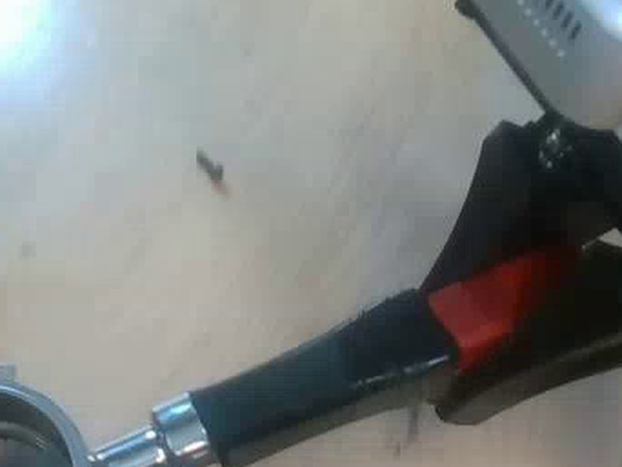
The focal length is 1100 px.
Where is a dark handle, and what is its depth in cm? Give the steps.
Pixel: (379, 364)
Opposite edges: (209, 442), (443, 330)
Span in the image = √((443 - 209)² + (442 - 330)²) = 259 px
Real span ≈ 7.0 cm
Distance = focal length × real span / span in the image = 1100 × 7.0 / 259 = 29.7 cm
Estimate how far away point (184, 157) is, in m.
0.413
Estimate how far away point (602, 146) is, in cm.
27.1
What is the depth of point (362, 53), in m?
0.458
